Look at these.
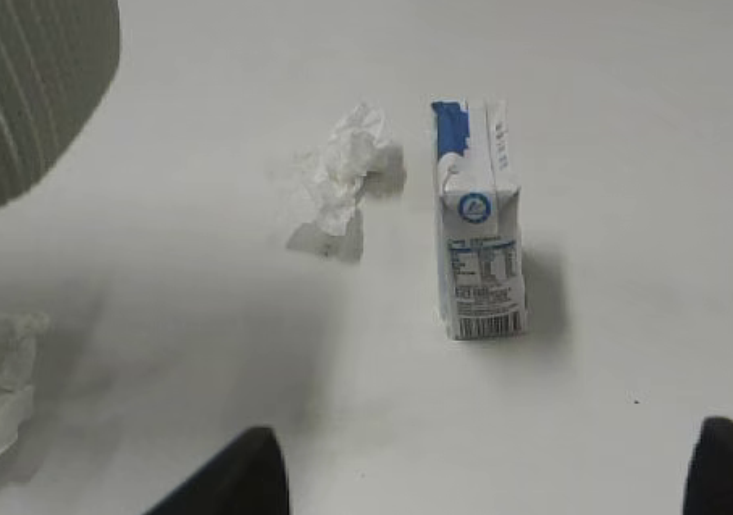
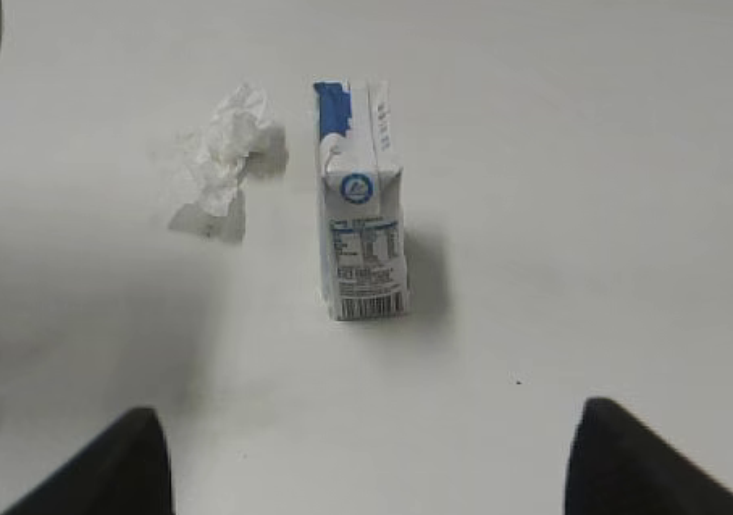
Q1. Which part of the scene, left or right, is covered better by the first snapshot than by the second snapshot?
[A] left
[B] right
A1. [A] left

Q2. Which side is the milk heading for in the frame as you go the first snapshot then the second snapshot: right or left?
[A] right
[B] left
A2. [B] left

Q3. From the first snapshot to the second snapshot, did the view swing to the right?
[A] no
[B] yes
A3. [B] yes

